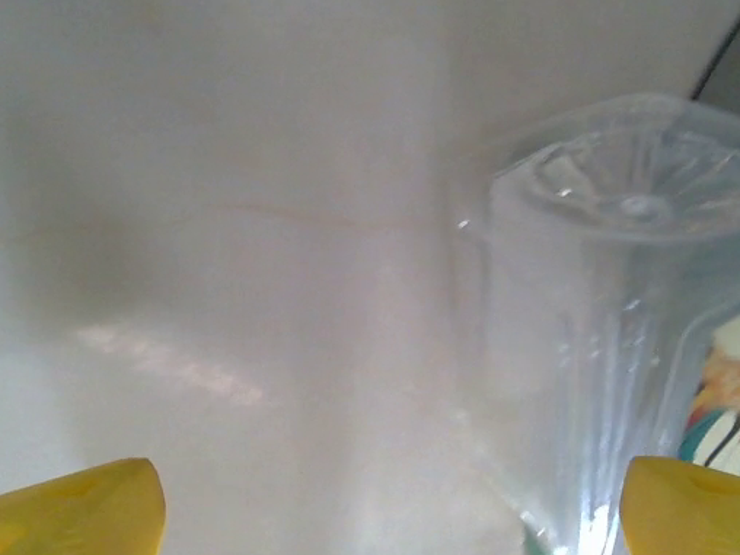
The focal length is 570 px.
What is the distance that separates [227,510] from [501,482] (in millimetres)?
90

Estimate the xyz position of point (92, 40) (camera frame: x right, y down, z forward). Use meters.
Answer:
(-0.044, -0.037, 0.090)

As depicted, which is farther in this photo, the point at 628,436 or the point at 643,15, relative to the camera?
the point at 643,15

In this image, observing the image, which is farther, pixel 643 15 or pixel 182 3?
pixel 643 15

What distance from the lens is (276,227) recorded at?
116 mm

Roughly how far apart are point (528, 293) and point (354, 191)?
0.06m

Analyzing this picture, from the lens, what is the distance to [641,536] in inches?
3.39

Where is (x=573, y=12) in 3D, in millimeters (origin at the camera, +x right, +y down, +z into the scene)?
(43, -56, 119)

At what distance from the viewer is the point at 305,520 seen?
15.9 cm

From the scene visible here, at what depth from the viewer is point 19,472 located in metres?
0.12

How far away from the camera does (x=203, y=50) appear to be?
96 mm

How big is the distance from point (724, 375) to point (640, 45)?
79mm

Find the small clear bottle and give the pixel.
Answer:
[612,363]

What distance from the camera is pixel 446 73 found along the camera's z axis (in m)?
0.12

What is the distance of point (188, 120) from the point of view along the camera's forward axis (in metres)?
0.10

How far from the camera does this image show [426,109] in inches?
4.60

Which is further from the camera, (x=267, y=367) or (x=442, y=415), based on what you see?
(x=442, y=415)

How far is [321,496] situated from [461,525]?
59 mm
